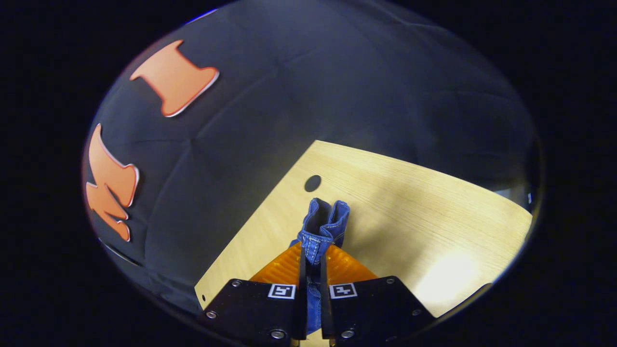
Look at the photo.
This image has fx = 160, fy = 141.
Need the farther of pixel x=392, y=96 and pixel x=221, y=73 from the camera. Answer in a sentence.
Of pixel x=392, y=96 and pixel x=221, y=73, the one sitting further away is pixel x=392, y=96.
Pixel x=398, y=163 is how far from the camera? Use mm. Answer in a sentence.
From the lens, pixel x=398, y=163 is about 265 millimeters away.
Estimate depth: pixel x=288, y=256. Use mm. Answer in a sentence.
Pixel x=288, y=256 is at a depth of 110 millimeters.
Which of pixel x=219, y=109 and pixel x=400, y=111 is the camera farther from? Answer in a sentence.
Given pixel x=219, y=109 and pixel x=400, y=111, the farther one from the lens is pixel x=400, y=111.
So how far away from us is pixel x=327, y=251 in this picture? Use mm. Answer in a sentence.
Pixel x=327, y=251 lies at roughly 117 millimeters from the camera.
